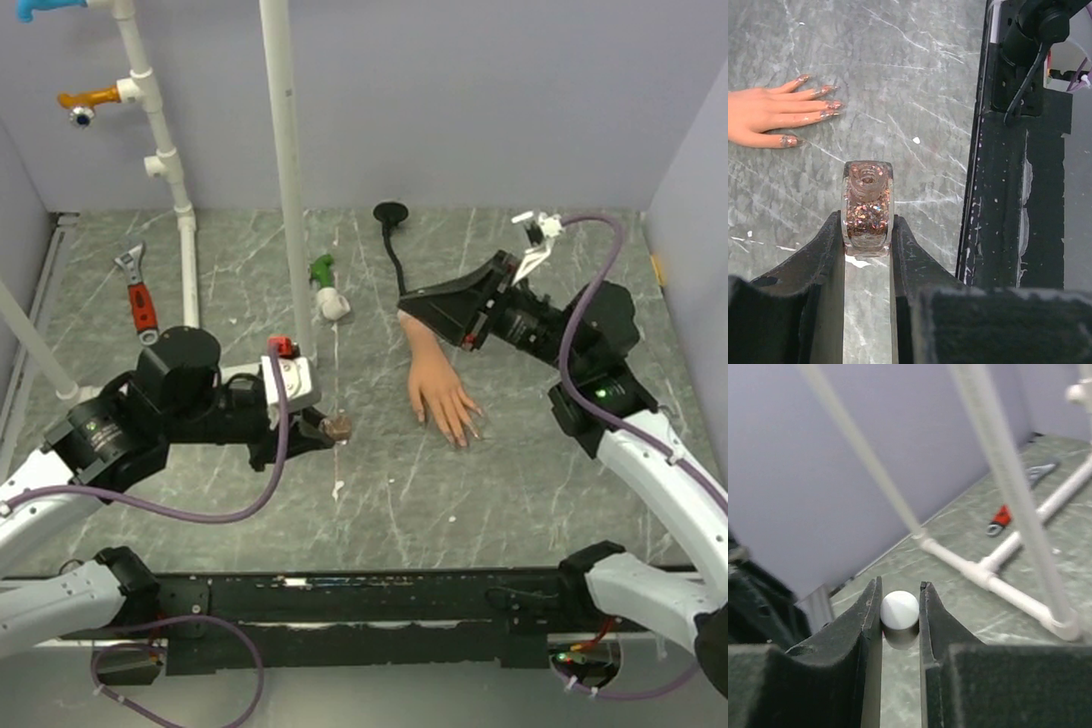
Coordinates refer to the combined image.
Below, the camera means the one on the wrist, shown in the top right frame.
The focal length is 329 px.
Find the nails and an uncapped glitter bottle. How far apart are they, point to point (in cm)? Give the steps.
Nails: at (835, 105), depth ≈ 44.0 cm
Uncapped glitter bottle: at (868, 205), depth ≈ 12.4 cm
Gap across the image ≈ 13.0 cm
Depth gap = 44.0 − 12.4 = 31.6 cm
Distance = √(gap across the image² + depth gap²) = √(13.0² + 31.6²) = 34.2 cm
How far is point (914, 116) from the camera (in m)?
0.46
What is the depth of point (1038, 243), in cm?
39.7
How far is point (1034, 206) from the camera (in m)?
0.41
